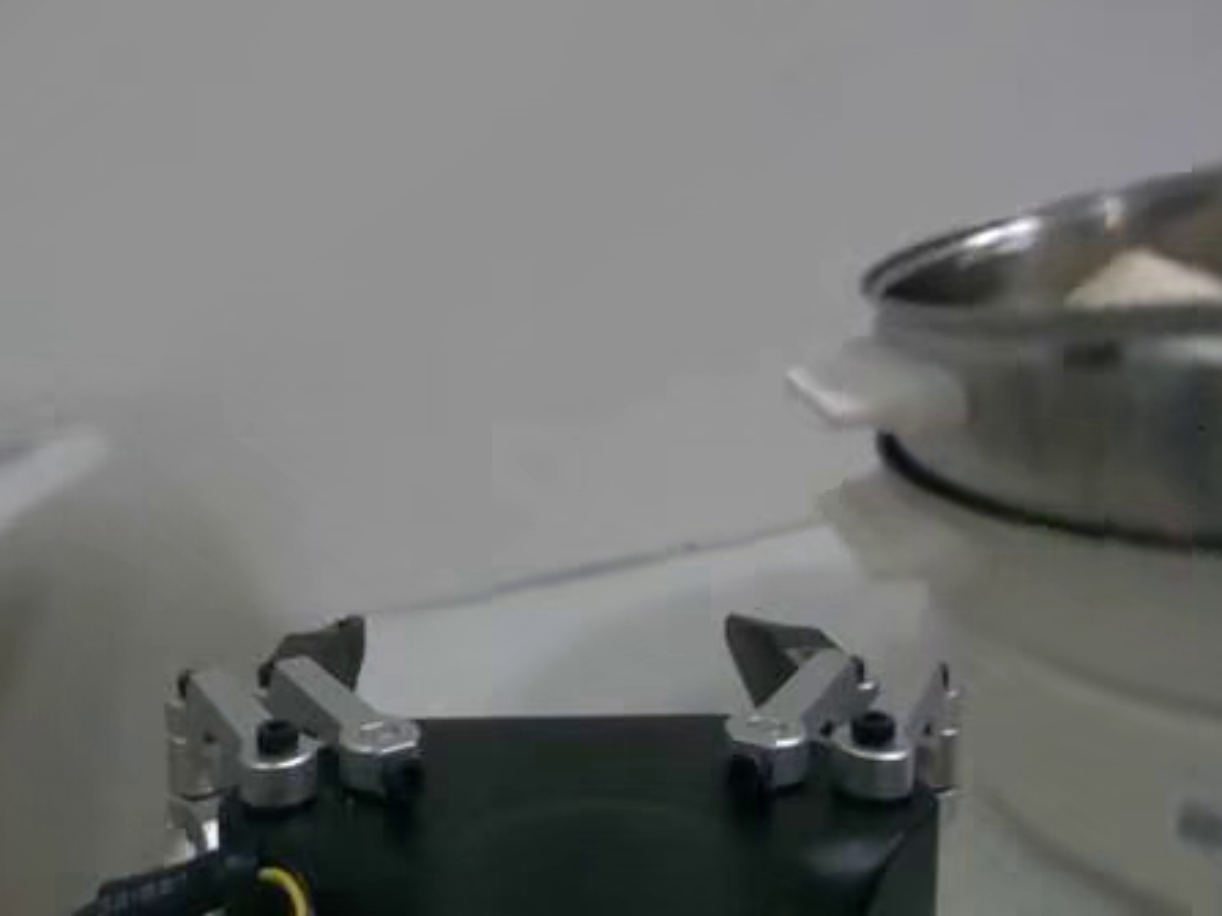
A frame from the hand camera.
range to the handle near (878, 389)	32 cm
